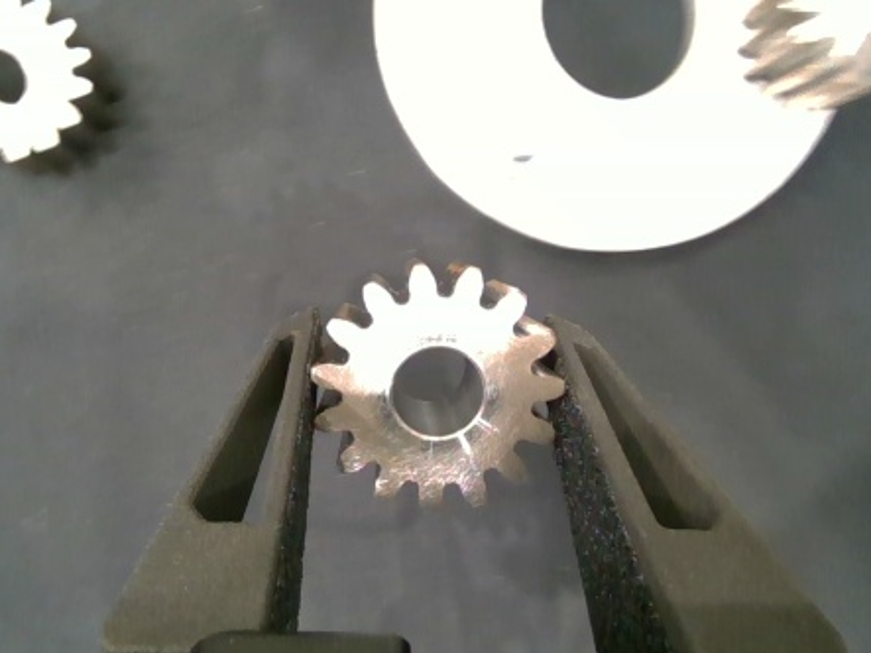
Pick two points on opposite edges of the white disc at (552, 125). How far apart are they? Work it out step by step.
Physical size ≈ 12.4 cm
Opposite edges: (404, 125), (826, 125)
Size in the image = 826 - 404 = 422 px
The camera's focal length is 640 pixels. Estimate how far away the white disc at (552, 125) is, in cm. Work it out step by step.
Distance from the camera = focal length · physical size / size in the image = 640 · 12.4 / 422 = 18.8 cm
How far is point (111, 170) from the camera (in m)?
0.19
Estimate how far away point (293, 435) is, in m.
0.09
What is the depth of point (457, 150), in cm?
18.3
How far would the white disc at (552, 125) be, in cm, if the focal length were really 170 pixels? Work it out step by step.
Distance from the camera = focal length · physical size / size in the image = 170 · 12.4 / 422 = 5.0 cm
